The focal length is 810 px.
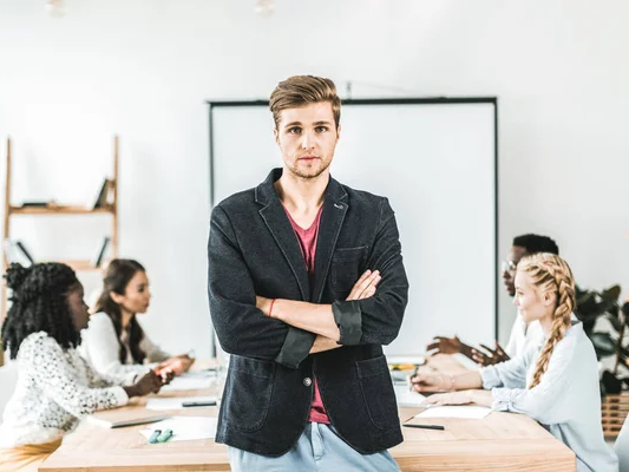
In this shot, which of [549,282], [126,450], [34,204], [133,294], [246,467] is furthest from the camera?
[34,204]

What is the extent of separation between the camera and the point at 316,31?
4.72 metres

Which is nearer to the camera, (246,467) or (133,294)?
(246,467)

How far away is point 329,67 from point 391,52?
0.37 meters

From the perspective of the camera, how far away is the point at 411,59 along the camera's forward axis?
4715 millimetres

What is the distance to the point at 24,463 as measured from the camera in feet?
8.18

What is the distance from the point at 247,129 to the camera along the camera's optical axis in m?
4.48

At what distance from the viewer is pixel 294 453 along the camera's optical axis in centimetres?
165

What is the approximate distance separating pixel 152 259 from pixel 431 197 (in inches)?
65.2

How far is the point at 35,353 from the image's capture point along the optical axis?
2613 millimetres

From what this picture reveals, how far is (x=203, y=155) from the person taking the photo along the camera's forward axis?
15.5 feet

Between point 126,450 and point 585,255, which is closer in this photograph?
point 126,450

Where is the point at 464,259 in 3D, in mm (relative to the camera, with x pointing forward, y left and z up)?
(4539, -839, -129)

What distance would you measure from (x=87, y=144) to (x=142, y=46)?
652 mm

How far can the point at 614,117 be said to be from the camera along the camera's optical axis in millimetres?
4767

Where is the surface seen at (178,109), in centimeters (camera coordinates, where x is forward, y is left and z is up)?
(470, 79, 74)

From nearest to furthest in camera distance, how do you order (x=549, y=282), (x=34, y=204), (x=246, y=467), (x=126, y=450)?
(x=246, y=467)
(x=126, y=450)
(x=549, y=282)
(x=34, y=204)

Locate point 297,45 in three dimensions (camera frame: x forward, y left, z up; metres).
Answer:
(4.72, 0.10, 1.11)

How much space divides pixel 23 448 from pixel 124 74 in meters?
2.69

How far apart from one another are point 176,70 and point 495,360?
103 inches

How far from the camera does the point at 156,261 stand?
15.6 ft

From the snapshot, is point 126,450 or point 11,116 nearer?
point 126,450

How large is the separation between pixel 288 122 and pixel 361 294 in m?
0.40
